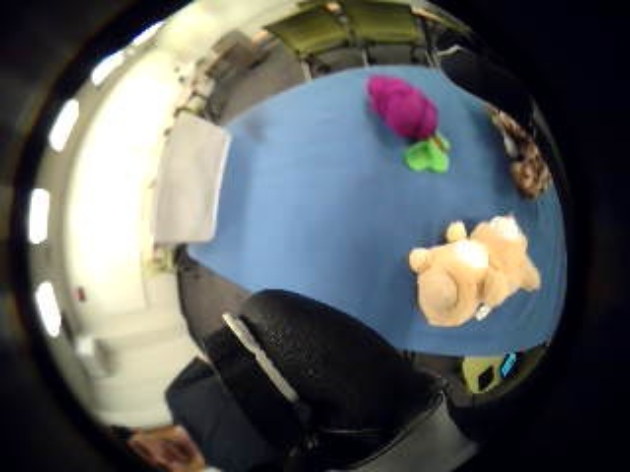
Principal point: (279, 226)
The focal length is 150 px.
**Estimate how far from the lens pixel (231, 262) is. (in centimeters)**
around 32.6 cm

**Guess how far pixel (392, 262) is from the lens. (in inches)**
around 5.8 in

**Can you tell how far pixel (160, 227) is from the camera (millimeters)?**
around 285 mm

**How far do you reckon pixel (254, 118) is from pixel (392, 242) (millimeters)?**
around 389 mm

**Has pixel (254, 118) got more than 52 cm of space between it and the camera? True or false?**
false

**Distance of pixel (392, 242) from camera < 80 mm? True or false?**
false

